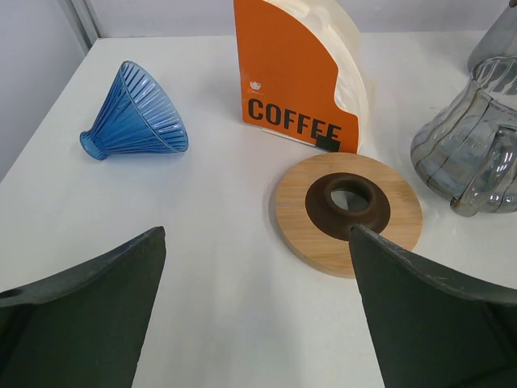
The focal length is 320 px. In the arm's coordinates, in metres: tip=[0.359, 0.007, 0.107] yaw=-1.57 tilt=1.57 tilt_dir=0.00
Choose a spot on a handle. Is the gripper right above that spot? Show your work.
Handle: at (498, 162)
Going straight down, the gripper lands at: (264, 305)
Gap right in the picture ≈ 0.167 m
Gap up in the picture ≈ 0.076 m
Picture right, in the arm's axes = (cos(yaw), sin(yaw)) = (cos(-1.57), sin(-1.57)) = (0.001, -1.000)
Picture up, in the arm's axes = (-sin(yaw), cos(yaw)) = (1.000, 0.001)
Move = gap right × picture right + gap up × picture up = 0.167 × (0.001, -1.000) + 0.076 × (1.000, 0.001) = (0.076, -0.167) m
Goal = tip + move = (0.359, 0.007) + (0.076, -0.167) = (0.435, -0.160) m
Length of the move = √(0.076² + (-0.167)²) = 0.183 m
Lined up (within 0.02 m)? 0.183 ≥ 0.02, so no
